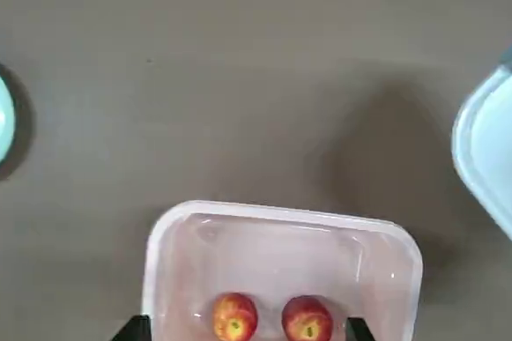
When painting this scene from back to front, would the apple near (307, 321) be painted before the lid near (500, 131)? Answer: Yes
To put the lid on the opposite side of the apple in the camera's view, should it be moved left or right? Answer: Left
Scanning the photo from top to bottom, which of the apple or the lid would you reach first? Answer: The lid
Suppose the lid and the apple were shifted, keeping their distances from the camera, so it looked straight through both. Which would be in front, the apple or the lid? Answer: The lid
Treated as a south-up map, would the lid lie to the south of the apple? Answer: Yes
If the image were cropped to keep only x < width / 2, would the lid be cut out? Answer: Yes
